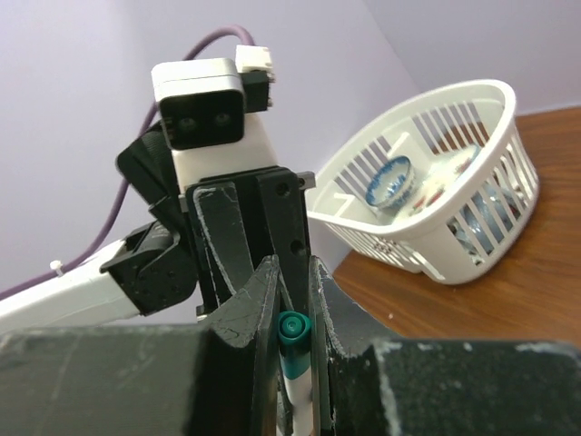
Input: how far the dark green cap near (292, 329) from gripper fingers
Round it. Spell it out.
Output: four centimetres
